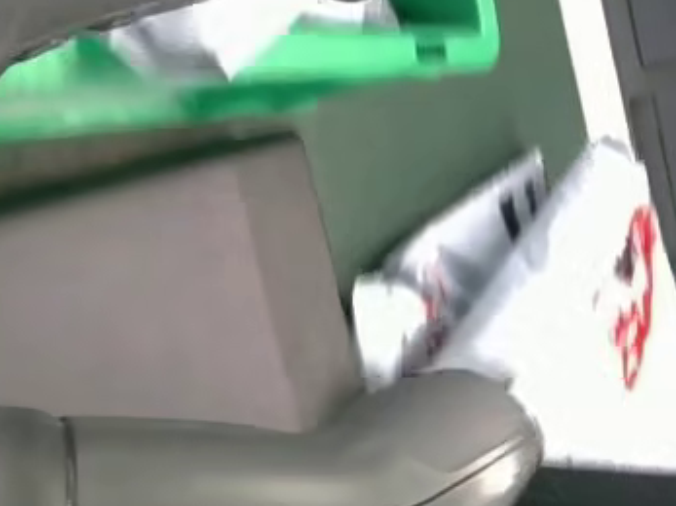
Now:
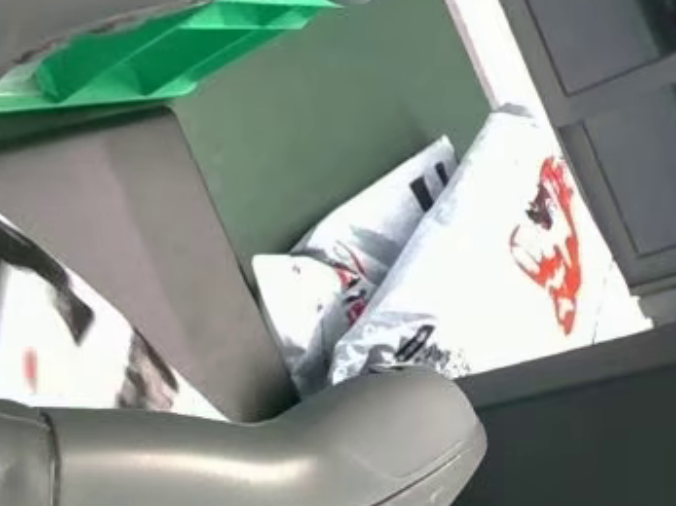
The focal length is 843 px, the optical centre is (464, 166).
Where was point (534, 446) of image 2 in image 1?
out of view
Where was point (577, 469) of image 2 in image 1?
out of view
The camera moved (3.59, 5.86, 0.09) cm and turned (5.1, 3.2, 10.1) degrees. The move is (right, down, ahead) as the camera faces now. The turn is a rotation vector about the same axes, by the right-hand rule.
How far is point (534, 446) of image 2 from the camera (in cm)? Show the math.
Same point in image 1: out of view, so can't triangulate
Depth by eye ≈ 27.7 cm
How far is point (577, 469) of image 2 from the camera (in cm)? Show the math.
Same point in image 1: out of view, so can't triangulate
Depth by eye ≈ 27.2 cm
